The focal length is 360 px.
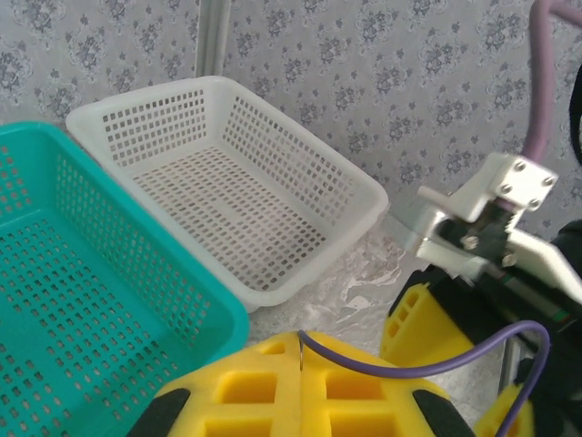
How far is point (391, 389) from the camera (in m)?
0.063

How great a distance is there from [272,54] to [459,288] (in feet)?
2.012

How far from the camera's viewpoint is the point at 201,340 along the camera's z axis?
34.6 cm

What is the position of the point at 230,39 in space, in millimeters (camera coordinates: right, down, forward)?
(-131, -361, 714)

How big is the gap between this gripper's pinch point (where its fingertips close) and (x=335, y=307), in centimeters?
38.1

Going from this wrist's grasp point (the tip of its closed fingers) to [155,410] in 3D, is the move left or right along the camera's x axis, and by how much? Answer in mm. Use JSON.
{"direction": "left", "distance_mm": 24}

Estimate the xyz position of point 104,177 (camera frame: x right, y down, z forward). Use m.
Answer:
(-0.198, -0.043, 0.366)

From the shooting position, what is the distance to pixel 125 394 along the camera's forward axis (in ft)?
1.084

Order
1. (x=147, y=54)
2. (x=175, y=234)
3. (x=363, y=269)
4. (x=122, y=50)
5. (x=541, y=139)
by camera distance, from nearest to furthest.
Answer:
(x=541, y=139) → (x=175, y=234) → (x=363, y=269) → (x=122, y=50) → (x=147, y=54)

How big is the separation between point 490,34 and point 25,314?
0.664m

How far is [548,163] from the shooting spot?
1.767 ft

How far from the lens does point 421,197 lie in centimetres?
15.7

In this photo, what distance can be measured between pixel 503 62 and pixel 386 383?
57.9cm

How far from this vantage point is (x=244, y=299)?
31.7 cm

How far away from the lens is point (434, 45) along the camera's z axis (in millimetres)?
538

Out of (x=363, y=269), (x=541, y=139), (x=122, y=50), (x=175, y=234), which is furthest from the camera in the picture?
(x=122, y=50)

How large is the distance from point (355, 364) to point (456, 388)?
43.9 centimetres

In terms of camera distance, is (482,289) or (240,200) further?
(240,200)

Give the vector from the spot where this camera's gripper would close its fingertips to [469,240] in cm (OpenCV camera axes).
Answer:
(6.8, -2.6, 4.8)

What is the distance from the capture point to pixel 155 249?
0.342 m

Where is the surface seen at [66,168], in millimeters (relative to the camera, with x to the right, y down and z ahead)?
(-253, -55, 391)

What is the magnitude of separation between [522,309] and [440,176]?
1.712 ft

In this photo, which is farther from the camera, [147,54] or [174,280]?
[147,54]

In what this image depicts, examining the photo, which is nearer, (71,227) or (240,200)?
(71,227)

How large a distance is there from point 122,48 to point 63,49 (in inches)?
3.93

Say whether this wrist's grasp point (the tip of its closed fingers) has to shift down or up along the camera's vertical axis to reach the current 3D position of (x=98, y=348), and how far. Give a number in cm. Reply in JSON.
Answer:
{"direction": "down", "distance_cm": 9.3}

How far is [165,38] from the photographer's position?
25.23 inches
